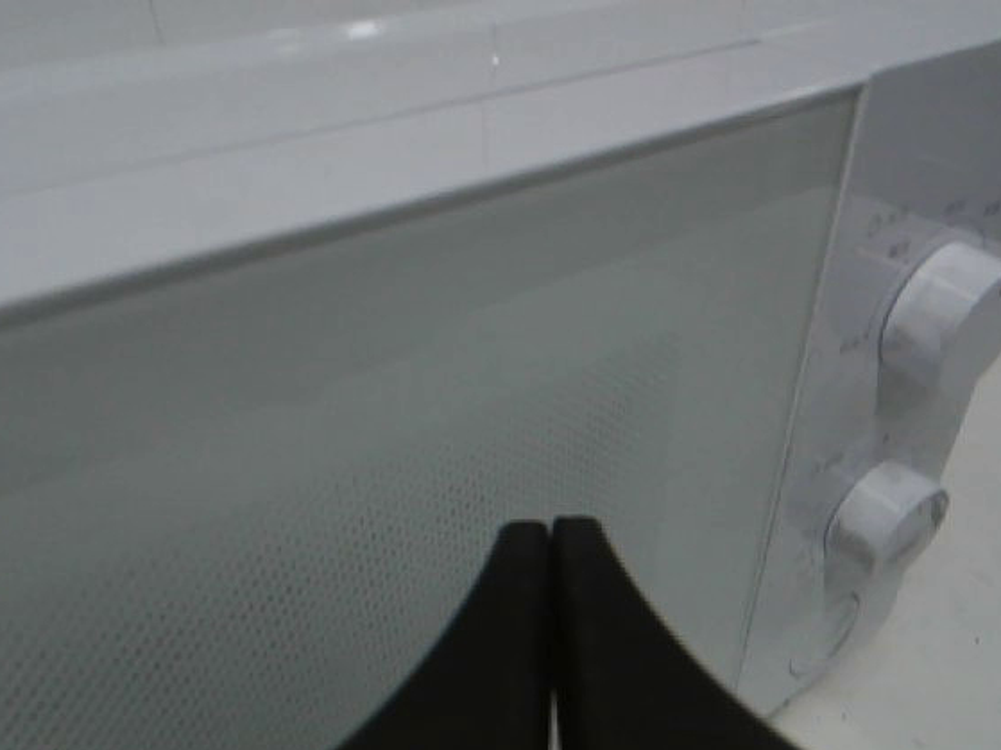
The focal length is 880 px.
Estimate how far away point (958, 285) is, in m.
0.209
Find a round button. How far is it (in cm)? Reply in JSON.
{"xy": [953, 317], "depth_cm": 20.7}
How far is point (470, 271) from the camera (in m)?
0.124
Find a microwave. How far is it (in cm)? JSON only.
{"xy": [351, 296], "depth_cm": 11.4}
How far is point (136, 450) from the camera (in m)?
0.105
